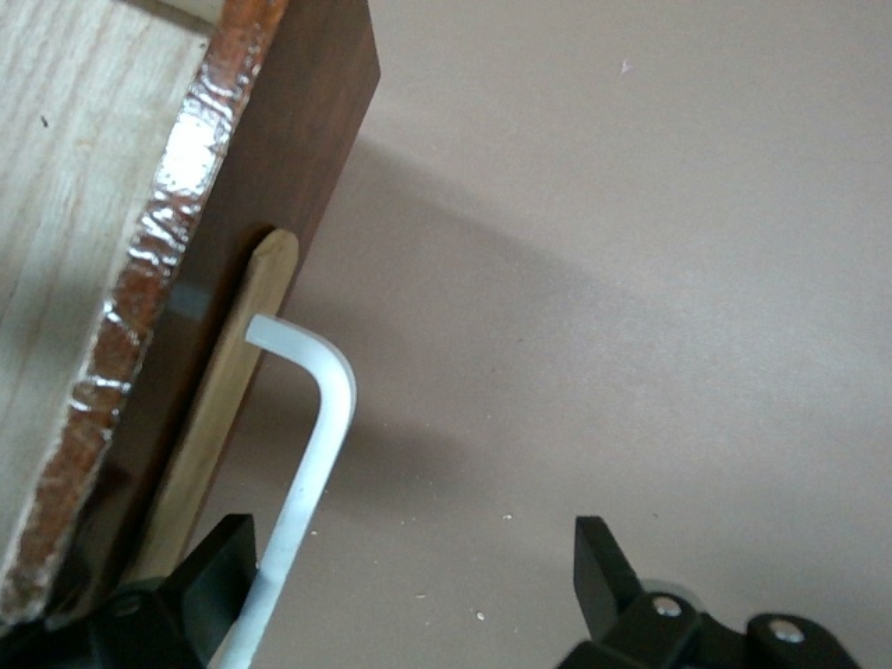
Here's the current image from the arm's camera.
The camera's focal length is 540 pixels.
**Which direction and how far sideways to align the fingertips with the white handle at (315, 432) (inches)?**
0.8 in left

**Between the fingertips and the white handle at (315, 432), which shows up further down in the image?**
the fingertips

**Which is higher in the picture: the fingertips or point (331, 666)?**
the fingertips

